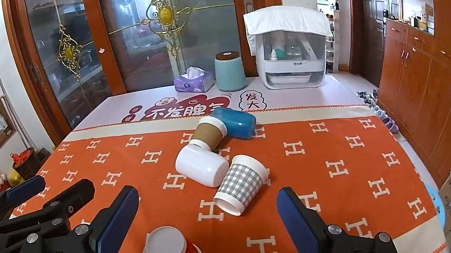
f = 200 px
Since the teal canister won't move, the orange patterned cloth near (x=342, y=174) must go to the left in the image to meet it.
the depth move for the teal canister to reach the orange patterned cloth near (x=342, y=174), relative to the camera, is closer
Given the location of the blue cup near (x=236, y=120), the move that brings the orange patterned cloth near (x=342, y=174) there in camera terms is 0.216 m left, 0.121 m up and 0.135 m forward.
the grey checked cup near (x=240, y=184) is the destination; in depth from the camera, the teal canister goes closer
